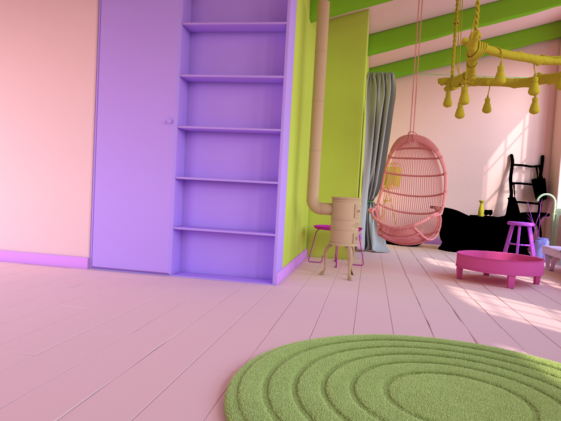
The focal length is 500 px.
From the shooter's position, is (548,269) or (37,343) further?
(548,269)

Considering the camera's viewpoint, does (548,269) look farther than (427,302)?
Yes

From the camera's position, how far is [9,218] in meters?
4.99

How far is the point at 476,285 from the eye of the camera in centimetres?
516

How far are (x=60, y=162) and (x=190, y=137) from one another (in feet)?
4.23

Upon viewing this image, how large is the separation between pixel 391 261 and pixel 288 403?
16.3ft

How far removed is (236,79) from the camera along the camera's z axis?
4617 millimetres

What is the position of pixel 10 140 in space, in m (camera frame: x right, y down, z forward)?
(-2.67, -0.69, 4.96)

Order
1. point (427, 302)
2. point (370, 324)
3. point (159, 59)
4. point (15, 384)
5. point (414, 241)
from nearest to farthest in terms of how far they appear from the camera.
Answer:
point (15, 384) < point (370, 324) < point (427, 302) < point (159, 59) < point (414, 241)

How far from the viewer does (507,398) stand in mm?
2087

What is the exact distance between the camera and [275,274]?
14.9 ft

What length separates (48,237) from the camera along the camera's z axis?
4924 millimetres

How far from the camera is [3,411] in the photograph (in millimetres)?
1828

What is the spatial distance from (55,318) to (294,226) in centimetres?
290

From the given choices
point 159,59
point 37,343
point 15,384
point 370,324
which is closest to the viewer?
point 15,384

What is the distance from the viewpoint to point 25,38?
4.90 m

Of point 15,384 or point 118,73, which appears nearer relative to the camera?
point 15,384

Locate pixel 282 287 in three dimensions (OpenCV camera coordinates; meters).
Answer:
(0.02, 0.69, 4.47)

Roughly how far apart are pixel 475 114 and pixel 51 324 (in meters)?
8.47

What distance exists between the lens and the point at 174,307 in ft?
11.6

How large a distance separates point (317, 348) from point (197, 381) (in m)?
0.68

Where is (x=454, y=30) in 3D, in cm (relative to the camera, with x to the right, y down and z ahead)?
(206, -213, 598)

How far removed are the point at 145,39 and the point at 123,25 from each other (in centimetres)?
26
